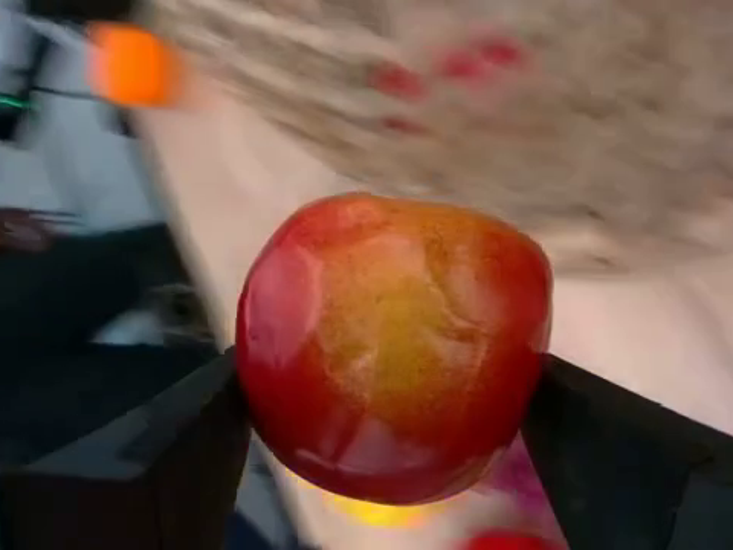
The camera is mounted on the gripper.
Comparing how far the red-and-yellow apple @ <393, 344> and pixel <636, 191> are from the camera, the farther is pixel <636, 191>.
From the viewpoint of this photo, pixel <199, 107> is 47.2 cm away.
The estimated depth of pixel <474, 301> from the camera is 8.2 cm.
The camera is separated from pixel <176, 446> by 6.2 cm.
